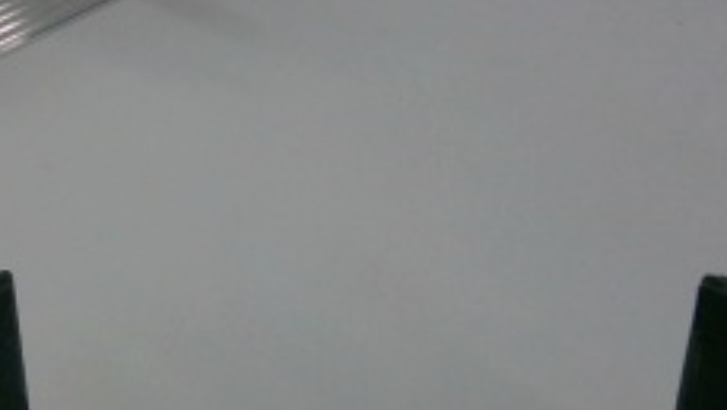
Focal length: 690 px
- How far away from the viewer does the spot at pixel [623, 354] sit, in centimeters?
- 19.4 cm
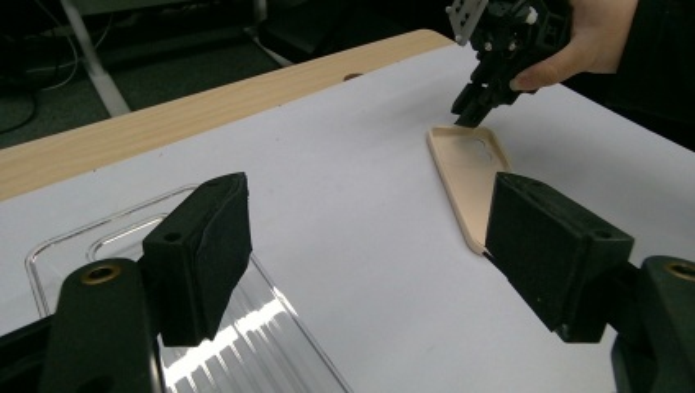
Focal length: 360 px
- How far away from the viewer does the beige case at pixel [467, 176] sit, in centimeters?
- 37.8 cm
